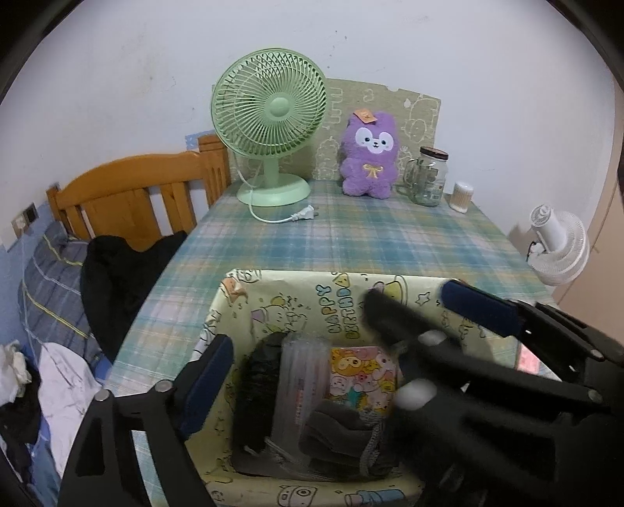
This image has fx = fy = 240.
Of the two, the spot at (156, 332) and the spot at (497, 316), the one nearest the camera is the spot at (497, 316).
distance from the spot at (310, 410) to the spot at (329, 459) is roughly 1.7 inches
When the spot at (151, 276) and the spot at (310, 410) are compared by distance to the camera, the closer is the spot at (310, 410).
The scene depth at the spot at (199, 169) is 21.8 inches.
From the lens, the spot at (329, 459) is about 4.2 inches away.
The scene depth at the spot at (483, 300) is 4.2 inches.
